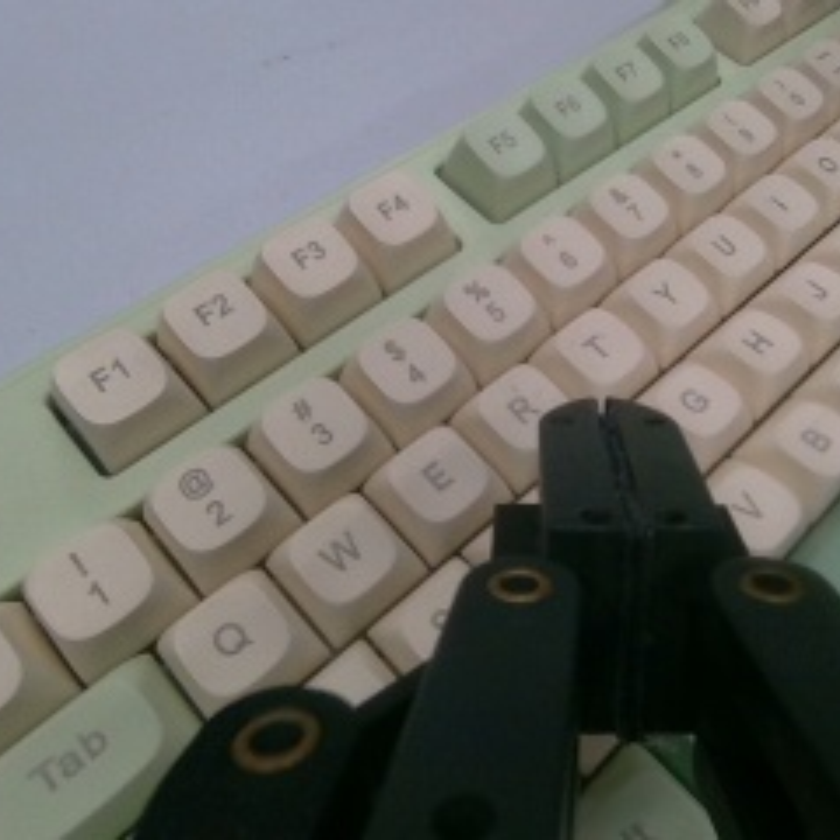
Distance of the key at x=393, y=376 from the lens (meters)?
0.127 meters.
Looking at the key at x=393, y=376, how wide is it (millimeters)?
17 millimeters.
